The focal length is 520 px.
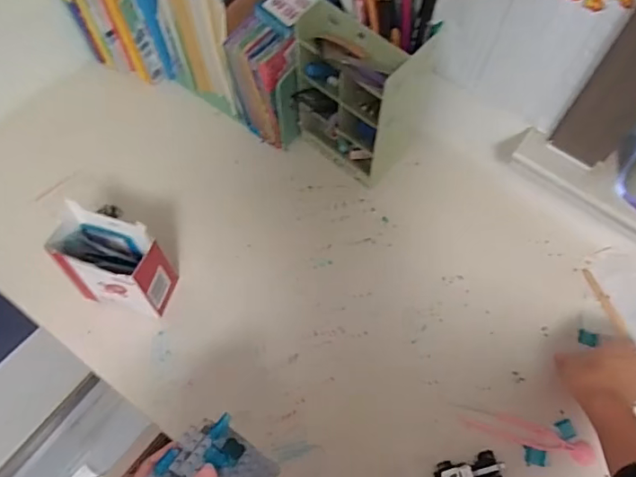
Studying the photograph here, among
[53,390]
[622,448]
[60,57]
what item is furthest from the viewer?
[53,390]

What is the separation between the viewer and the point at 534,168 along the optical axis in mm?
573

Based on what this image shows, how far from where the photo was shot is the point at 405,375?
57.8 centimetres

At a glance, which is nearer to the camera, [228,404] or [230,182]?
[228,404]

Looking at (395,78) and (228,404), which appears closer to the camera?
(395,78)

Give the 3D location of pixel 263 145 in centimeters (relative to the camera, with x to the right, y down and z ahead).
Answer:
(-7.1, -12.4, 70.0)

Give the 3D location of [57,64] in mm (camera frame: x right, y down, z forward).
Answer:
(-349, -234, 727)

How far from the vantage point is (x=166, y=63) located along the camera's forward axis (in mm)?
715

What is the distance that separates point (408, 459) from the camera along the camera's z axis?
1.767 feet

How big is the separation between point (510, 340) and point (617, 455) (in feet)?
0.603

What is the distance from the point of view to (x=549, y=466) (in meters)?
0.527

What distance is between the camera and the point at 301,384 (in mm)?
571

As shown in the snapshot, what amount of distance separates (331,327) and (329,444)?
12.9 centimetres

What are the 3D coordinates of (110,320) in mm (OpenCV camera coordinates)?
(-236, 94, 602)

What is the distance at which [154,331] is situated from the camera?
0.599 m

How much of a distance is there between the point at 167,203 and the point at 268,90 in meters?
0.195

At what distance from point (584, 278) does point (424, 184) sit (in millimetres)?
230

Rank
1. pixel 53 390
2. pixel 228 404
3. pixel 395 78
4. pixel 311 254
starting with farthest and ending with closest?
pixel 53 390 > pixel 311 254 > pixel 228 404 > pixel 395 78

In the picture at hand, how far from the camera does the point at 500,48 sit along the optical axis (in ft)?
1.741

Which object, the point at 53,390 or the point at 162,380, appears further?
the point at 53,390

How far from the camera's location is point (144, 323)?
0.601 meters

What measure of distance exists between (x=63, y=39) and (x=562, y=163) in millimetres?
654

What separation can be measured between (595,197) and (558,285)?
4.96 inches
